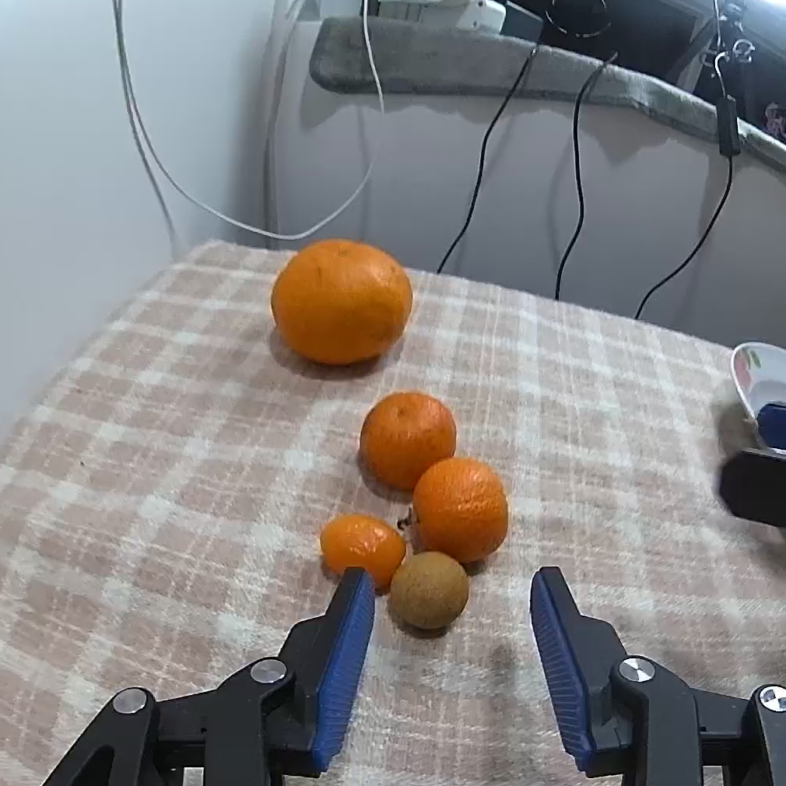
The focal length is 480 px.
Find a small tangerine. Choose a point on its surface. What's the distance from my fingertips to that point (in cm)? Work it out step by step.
Where the fingertips would meet: pixel (452, 581), depth ~ 13.1 cm
Small tangerine: pixel (363, 542), depth ~ 15.3 cm
Ahead = object depth - fingertip depth = 15.3 - 13.1 = 2.2 cm
Right of the fingertips ~ -2.9 cm
Down from the fingertips ~ -0.7 cm
Straight-line distance = sqrt(ahead**2 + right**2 + down**2) = sqrt(2.2**2 + (-2.9)**2 + (-0.7)**2) = 3.7 cm
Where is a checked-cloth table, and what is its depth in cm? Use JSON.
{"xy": [166, 437], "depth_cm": 18.8}
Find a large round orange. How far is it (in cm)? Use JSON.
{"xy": [342, 300], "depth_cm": 20.9}
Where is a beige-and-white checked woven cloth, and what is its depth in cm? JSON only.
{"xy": [618, 422], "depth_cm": 25.2}
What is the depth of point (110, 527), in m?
0.15
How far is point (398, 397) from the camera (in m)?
0.19
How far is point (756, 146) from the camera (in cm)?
34.9
